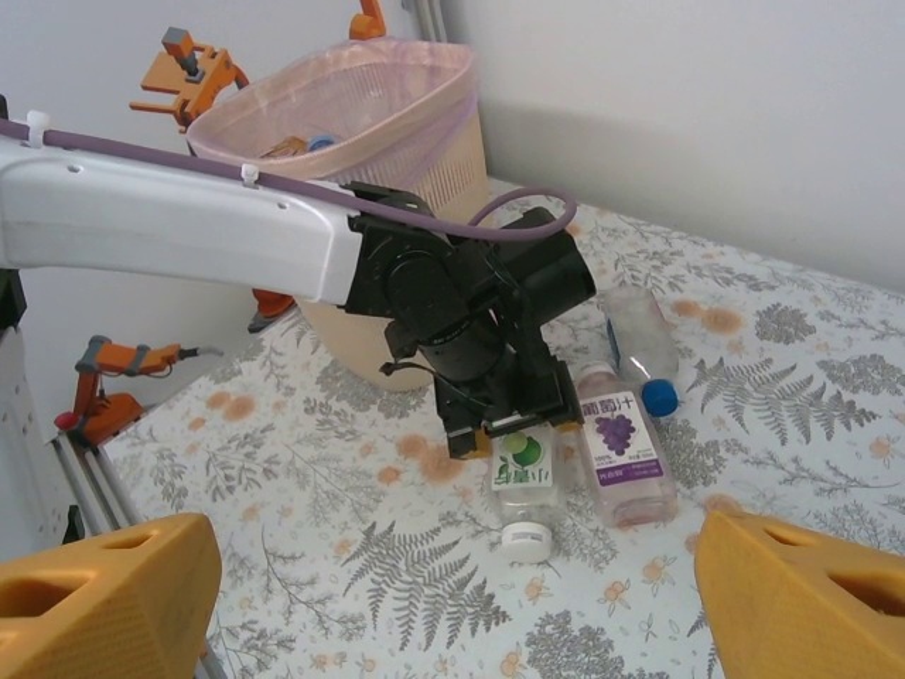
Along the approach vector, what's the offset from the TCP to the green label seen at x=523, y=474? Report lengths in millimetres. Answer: It's 307 millimetres.
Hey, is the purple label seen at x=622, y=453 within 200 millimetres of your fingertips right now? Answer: No.
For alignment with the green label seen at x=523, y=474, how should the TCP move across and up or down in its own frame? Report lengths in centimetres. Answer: To center the green label seen at x=523, y=474 on the tool axis, the gripper moves 5.9 centimetres right and 24.3 centimetres down.
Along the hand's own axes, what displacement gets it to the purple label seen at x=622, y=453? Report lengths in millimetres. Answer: In the end effector's own frame, reaching the purple label seen at x=622, y=453 takes a move of 143 millimetres right, 224 millimetres down and 311 millimetres forward.
